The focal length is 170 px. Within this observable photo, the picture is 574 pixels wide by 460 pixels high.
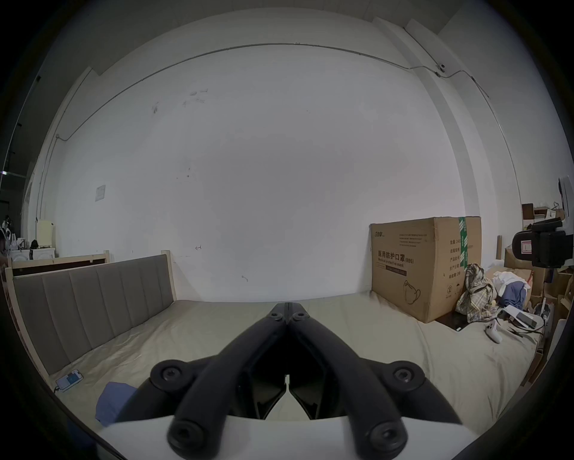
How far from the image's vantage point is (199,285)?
1.108 metres

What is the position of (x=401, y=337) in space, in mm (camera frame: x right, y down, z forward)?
(470, 440, 500)

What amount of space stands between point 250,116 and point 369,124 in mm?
1004

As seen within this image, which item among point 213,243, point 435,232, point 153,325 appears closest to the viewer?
point 435,232

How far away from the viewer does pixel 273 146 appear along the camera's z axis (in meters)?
1.143

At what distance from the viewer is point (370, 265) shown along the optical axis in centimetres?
115.1

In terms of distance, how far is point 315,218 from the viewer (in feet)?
3.750

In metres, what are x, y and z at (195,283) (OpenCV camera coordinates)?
(-0.688, 0.391, 1.107)

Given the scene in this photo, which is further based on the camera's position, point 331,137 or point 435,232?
point 331,137

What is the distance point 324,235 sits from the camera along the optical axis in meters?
1.143

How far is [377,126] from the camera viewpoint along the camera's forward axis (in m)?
1.169

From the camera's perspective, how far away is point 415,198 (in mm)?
1169

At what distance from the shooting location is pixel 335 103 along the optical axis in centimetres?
116.5

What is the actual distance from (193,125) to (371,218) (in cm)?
164.2

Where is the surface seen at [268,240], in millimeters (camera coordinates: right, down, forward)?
(-126, 67, 1131)

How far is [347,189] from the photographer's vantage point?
115.2cm

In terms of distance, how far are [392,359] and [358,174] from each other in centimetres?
116.2

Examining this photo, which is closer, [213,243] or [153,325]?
[153,325]

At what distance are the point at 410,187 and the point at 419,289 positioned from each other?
3.064ft

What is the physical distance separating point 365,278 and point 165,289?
4.794 feet

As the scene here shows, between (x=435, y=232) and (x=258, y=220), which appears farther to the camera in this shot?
(x=258, y=220)

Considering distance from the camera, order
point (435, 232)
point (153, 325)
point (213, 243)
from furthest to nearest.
point (213, 243)
point (153, 325)
point (435, 232)

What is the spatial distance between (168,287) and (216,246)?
497 millimetres
